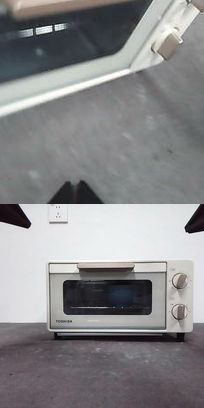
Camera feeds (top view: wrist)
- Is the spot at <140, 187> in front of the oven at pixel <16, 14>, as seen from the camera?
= No
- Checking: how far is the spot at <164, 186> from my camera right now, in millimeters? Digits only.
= 449
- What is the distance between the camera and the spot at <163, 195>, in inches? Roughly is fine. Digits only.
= 17
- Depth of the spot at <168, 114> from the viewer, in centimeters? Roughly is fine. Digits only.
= 53
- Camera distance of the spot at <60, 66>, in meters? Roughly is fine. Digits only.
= 0.39
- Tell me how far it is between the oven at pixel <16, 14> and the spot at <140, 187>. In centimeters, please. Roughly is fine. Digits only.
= 26
